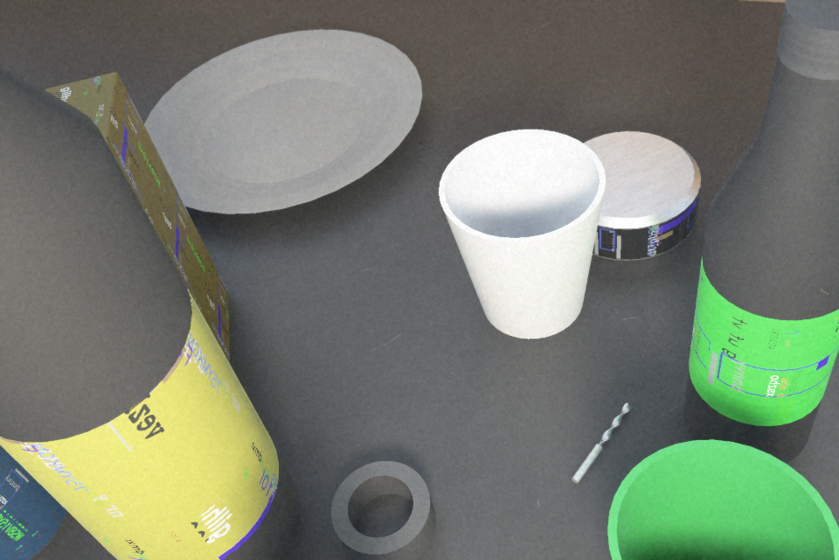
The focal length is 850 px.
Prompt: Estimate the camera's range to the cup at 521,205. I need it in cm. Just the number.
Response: 48.7

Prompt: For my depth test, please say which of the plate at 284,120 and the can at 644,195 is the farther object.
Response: plate

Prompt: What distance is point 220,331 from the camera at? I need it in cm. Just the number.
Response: 49.9

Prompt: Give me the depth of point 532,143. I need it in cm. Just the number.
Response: 45.9

